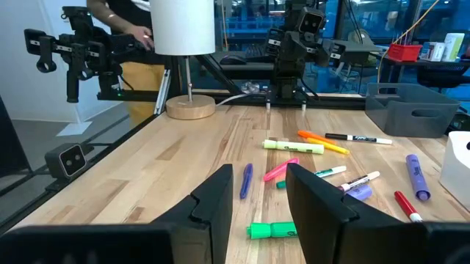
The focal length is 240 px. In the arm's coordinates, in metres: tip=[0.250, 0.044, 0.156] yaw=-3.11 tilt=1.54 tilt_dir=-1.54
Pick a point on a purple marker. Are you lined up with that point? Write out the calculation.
Purple marker: at (418, 182)
Spot straight below the gripper: below the picture
Error right in the picture ≈ 0.262 m
Error up in the picture ≈ 0.215 m
Picture right, in the arm's axes = (cos(yaw), sin(yaw)) = (cos(-3.11), sin(-3.11)) = (-1.000, -0.032)
Picture up, in the arm's axes = (-sin(yaw), cos(yaw)) = (0.032, -1.000)
Move = error right × picture right + error up × picture up = 0.262 × (-1.000, -0.032) + 0.215 × (0.032, -1.000) = (-0.255, -0.223) m
Target = tip + move = (0.250, 0.044) + (-0.255, -0.223) = (-0.005, -0.179) m
Length of the move = √((-0.255)² + (-0.223)²) = 0.339 m
Lined up (within 0.02 m)? 0.339 ≥ 0.02, so no
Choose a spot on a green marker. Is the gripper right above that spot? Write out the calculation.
Green marker: at (305, 147)
Spot straight below the gripper: below the picture
Error right in the picture ≈ 0.116 m
Error up in the picture ≈ 0.332 m
Picture right, in the arm's axes = (cos(yaw), sin(yaw)) = (cos(-3.11), sin(-3.11)) = (-1.000, -0.032)
Picture up, in the arm's axes = (-sin(yaw), cos(yaw)) = (0.032, -1.000)
Move = error right × picture right + error up × picture up = 0.116 × (-1.000, -0.032) + 0.332 × (0.032, -1.000) = (-0.105, -0.336) m
Target = tip + move = (0.250, 0.044) + (-0.105, -0.336) = (0.145, -0.292) m
Length of the move = √((-0.105)² + (-0.336)²) = 0.352 m
Lined up (within 0.02 m)? 0.352 ≥ 0.02, so no
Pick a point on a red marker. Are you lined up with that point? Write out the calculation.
Red marker: at (408, 209)
Spot straight below the gripper: below the picture
Error right in the picture ≈ 0.213 m
Error up in the picture ≈ 0.162 m
Picture right, in the arm's axes = (cos(yaw), sin(yaw)) = (cos(-3.11), sin(-3.11)) = (-1.000, -0.032)
Picture up, in the arm's axes = (-sin(yaw), cos(yaw)) = (0.032, -1.000)
Move = error right × picture right + error up × picture up = 0.213 × (-1.000, -0.032) + 0.162 × (0.032, -1.000) = (-0.208, -0.169) m
Target = tip + move = (0.250, 0.044) + (-0.208, -0.169) = (0.042, -0.125) m
Length of the move = √((-0.208)² + (-0.169)²) = 0.268 m
Lined up (within 0.02 m)? 0.268 ≥ 0.02, so no
